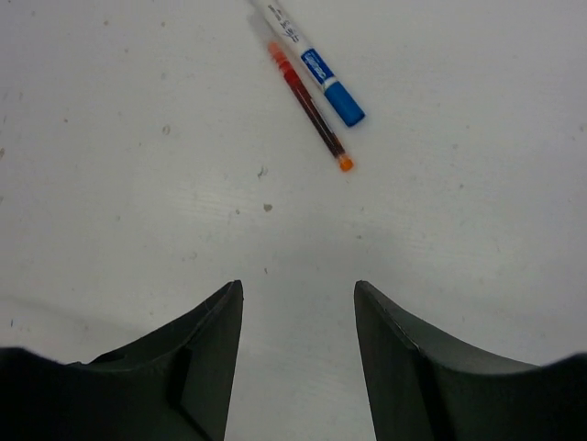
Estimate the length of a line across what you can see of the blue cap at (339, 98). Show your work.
True span ≈ 3.2 cm
Edges: (329, 86), (357, 121)
Span in pixels = √((357 - 329)² + (121 - 86)²) = 45 px
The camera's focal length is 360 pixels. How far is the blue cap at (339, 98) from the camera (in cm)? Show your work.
Distance from the camera = focal length · true span / span in pixels = 360 · 3.2 / 45 = 25.6 cm
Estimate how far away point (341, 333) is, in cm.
25.9
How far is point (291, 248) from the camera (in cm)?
26.8
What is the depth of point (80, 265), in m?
0.298
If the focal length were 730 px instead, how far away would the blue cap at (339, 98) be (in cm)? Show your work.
Distance from the camera = focal length · true span / span in pixels = 730 · 3.2 / 45 = 51.9 cm
